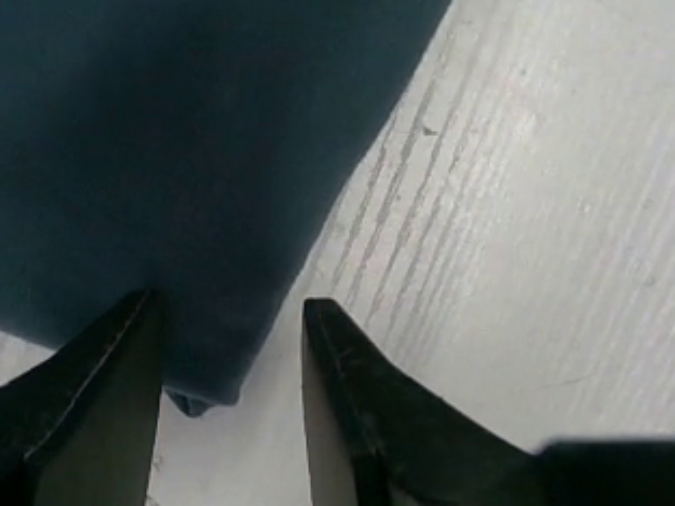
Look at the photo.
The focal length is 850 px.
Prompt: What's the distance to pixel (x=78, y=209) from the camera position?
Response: Approximately 14.1 cm.

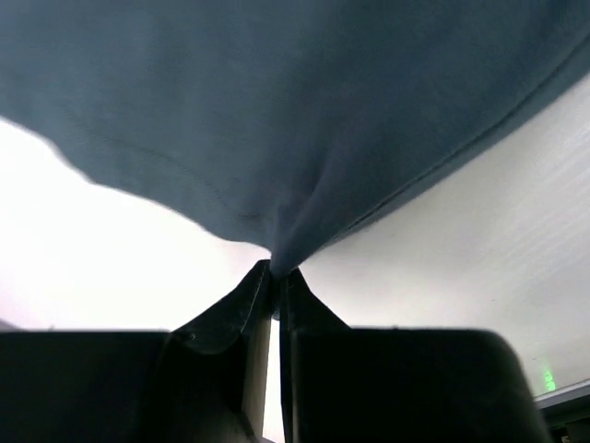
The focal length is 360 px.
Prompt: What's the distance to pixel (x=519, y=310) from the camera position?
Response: Approximately 15.4 cm.

